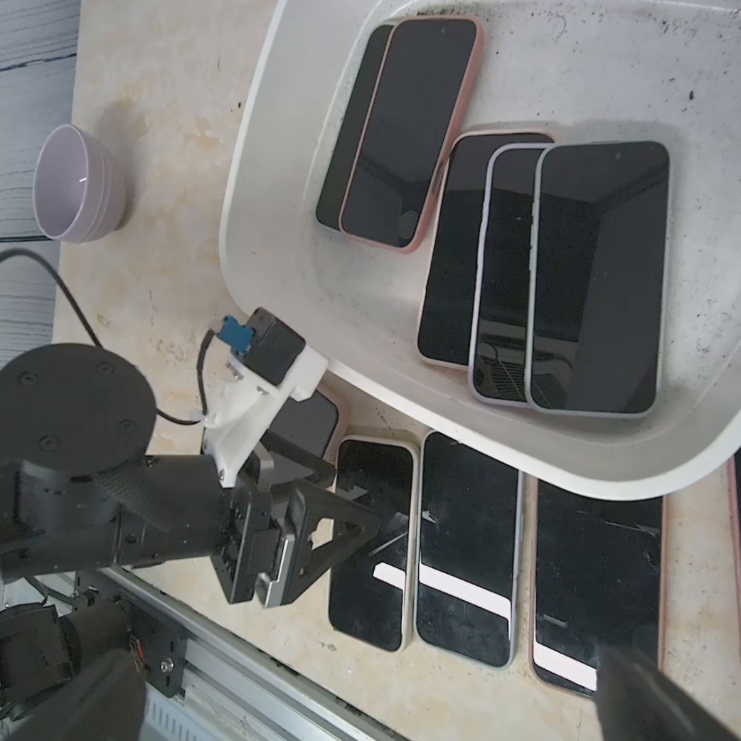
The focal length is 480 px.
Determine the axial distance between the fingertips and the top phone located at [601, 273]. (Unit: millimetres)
The top phone located at [601, 273] is 222 millimetres ahead.
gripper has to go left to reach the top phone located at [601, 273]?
No
